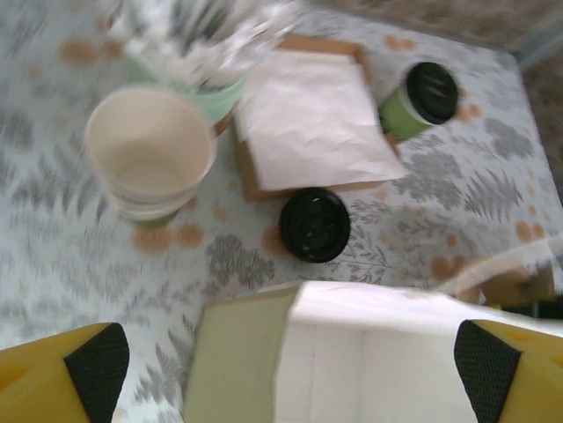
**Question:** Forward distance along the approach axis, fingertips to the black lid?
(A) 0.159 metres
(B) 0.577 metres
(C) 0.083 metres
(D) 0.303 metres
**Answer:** D

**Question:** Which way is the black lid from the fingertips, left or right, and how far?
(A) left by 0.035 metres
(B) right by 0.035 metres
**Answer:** B

